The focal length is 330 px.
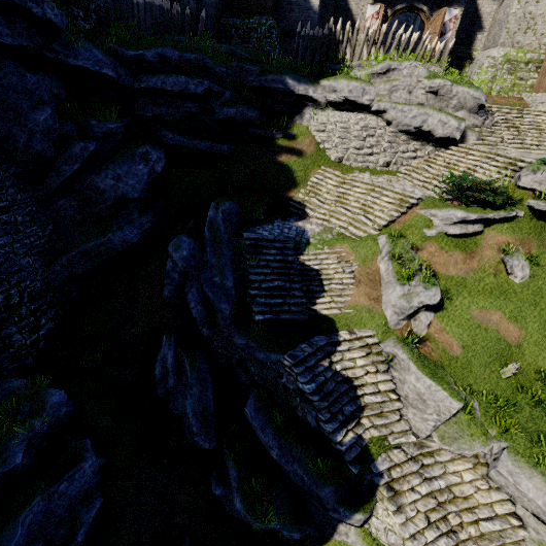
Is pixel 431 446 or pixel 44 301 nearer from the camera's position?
pixel 431 446

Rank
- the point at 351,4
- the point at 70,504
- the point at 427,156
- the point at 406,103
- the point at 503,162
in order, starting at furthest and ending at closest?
the point at 351,4 → the point at 427,156 → the point at 406,103 → the point at 503,162 → the point at 70,504

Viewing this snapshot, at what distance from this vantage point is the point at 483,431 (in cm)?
1085

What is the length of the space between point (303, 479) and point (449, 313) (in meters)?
8.26

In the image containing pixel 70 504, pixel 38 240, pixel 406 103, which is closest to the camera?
pixel 70 504

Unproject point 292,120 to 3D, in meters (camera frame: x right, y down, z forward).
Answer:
(1.00, -8.56, 19.01)

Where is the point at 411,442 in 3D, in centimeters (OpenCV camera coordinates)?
(457, 567, 1113)

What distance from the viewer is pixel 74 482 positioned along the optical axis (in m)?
8.98

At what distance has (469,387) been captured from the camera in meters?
11.4

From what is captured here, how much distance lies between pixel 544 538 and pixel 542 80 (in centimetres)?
2557

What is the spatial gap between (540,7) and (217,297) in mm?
27310

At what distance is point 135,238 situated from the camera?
535 inches

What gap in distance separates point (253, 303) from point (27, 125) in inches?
387

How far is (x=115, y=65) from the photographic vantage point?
12.6 metres

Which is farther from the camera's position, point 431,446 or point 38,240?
point 38,240

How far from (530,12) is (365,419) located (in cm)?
2727

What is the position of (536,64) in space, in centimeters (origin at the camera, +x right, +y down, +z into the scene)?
(1700, -1349, 2324)

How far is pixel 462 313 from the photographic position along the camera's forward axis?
43.5 ft

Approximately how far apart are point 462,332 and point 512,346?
1872 millimetres

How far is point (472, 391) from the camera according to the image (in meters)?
11.9

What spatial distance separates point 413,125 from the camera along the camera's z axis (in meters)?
18.2

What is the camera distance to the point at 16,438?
8.29m

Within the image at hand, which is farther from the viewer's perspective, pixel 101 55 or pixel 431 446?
pixel 101 55
